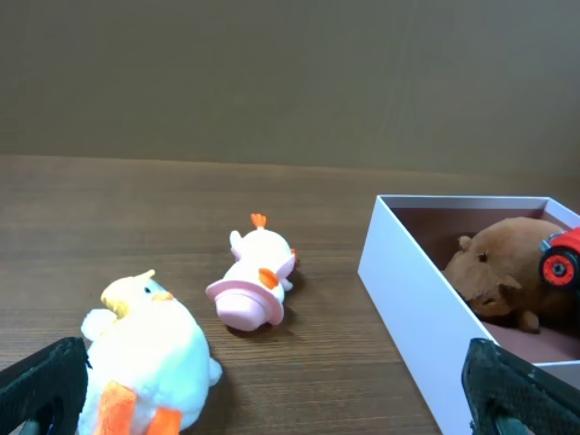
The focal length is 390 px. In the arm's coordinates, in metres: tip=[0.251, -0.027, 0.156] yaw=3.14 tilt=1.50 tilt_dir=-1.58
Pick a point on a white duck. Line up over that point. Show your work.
White duck: at (146, 363)
Where the gripper would land: below the picture
Offset right in the picture ~ -0.060 m
Offset up in the picture ~ 0.077 m
Picture right, in the arm's axes = (cos(yaw), sin(yaw)) = (cos(3.14), sin(3.14)) = (-1.000, 0.002)
Picture up, in the arm's axes = (-sin(yaw), cos(yaw)) = (-0.002, -1.000)
Move = offset right * picture right + offset up * picture up = -0.060 * (-1.000, 0.002) + 0.077 * (-0.002, -1.000) = (0.060, -0.077) m
Target = tip + move = (0.251, -0.027) + (0.060, -0.077) = (0.311, -0.104) m
Length of the move = sqrt(0.060**2 + (-0.077)**2) = 0.098 m
Lined up to begin with (within 0.02 m)? 0.098 >= 0.02, so no
